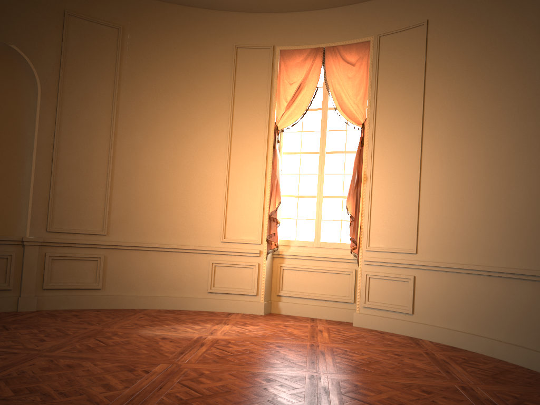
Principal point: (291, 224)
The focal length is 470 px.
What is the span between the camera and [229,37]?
21.9 feet

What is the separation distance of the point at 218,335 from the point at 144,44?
414cm

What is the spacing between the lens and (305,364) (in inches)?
153

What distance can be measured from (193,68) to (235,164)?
4.85 ft

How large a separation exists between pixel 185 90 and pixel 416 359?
4671 mm

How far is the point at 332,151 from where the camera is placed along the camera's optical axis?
6.51m

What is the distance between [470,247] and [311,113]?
2.95m

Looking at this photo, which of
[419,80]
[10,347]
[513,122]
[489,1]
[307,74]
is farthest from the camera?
[307,74]

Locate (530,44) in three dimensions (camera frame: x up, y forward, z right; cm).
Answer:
(173, 450, 230)

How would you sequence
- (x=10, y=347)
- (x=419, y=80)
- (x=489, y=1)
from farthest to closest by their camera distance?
(x=419, y=80)
(x=489, y=1)
(x=10, y=347)

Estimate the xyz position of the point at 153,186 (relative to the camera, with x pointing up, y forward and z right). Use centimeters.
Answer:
(52, 643, -189)

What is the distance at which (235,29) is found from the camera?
6.68 m

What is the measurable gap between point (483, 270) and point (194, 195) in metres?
3.86

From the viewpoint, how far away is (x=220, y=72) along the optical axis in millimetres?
6642

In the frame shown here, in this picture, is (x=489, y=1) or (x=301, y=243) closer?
(x=489, y=1)

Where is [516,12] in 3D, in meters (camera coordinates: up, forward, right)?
(2.12, 4.68, 2.25)

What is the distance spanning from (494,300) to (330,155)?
2920 mm

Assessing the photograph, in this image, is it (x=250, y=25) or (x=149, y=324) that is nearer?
(x=149, y=324)

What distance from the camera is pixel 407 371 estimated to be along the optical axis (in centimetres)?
386

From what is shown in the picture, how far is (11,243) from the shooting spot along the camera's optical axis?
5534 millimetres

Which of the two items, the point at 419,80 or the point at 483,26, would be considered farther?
the point at 419,80

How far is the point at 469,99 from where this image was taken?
512 cm

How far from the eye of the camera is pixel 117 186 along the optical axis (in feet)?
20.5
